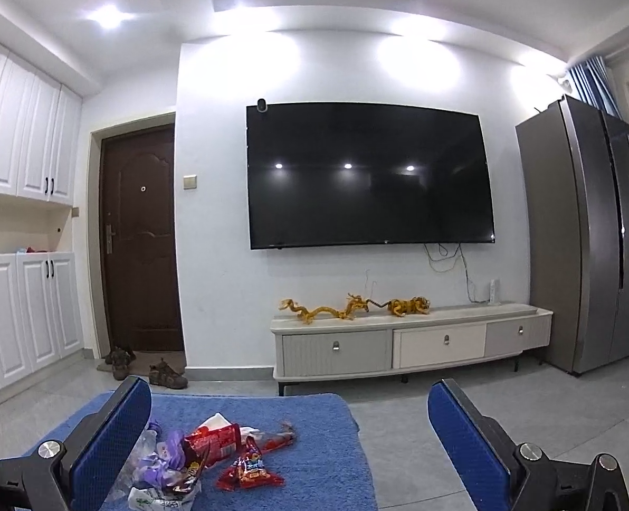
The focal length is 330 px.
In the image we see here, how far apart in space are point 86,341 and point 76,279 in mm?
554

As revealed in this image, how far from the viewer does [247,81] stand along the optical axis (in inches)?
75.16

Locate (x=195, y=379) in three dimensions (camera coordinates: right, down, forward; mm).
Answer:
(-765, 793, 1896)

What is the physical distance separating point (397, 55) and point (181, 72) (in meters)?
1.52

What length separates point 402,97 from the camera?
1.96 metres

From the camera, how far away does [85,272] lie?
2263 mm

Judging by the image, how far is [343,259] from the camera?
1941 mm

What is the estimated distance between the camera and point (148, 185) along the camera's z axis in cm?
250.9

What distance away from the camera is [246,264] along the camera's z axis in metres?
1.92

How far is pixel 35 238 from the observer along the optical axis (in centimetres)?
195.7

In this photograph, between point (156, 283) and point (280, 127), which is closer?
point (280, 127)

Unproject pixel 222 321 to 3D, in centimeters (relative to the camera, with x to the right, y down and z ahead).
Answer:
(-56.5, 40.4, 191.9)

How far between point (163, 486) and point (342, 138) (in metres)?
1.88

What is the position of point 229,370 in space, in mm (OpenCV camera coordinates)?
(-529, 718, 1909)

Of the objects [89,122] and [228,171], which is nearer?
[228,171]

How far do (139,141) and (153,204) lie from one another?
0.63m

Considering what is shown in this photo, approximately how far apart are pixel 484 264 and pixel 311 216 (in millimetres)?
1207

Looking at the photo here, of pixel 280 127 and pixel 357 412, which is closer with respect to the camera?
pixel 357 412

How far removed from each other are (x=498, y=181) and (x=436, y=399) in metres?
2.36

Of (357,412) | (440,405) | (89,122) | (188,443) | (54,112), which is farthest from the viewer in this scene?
(89,122)

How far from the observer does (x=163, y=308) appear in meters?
2.51

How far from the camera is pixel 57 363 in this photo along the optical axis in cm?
184.1

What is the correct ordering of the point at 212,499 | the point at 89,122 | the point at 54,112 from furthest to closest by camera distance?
the point at 89,122
the point at 54,112
the point at 212,499
